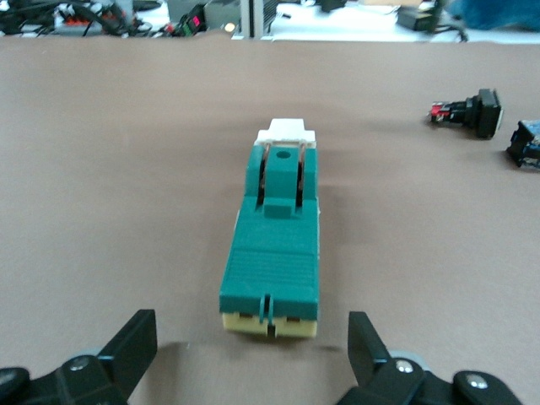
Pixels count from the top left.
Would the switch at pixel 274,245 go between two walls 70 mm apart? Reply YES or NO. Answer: YES
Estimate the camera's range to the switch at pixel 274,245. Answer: Estimated at 16 cm.
